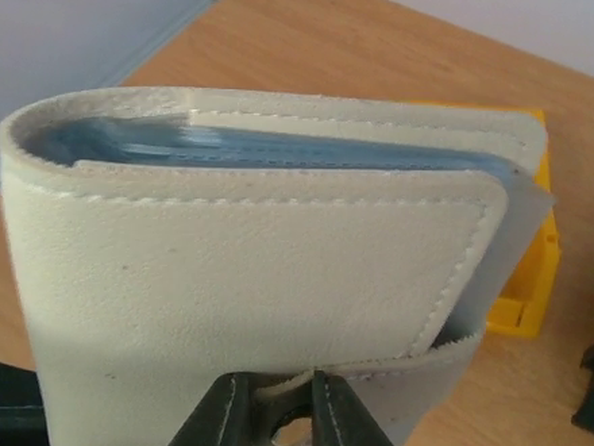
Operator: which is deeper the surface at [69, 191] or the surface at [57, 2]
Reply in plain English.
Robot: Ranking the surface at [69, 191] and the surface at [57, 2] by depth, the farther comes out as the surface at [57, 2].
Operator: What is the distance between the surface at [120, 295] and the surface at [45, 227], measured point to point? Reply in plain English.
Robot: The surface at [120, 295] and the surface at [45, 227] are 1.5 cm apart.
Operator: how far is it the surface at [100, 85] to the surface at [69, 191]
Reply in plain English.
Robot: The distance separating the surface at [100, 85] and the surface at [69, 191] is roughly 66.3 cm.
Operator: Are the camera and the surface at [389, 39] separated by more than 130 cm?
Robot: No
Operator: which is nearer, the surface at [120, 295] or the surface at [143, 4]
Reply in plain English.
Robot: Comparing the surface at [120, 295] with the surface at [143, 4], the nearer to the camera is the surface at [120, 295].
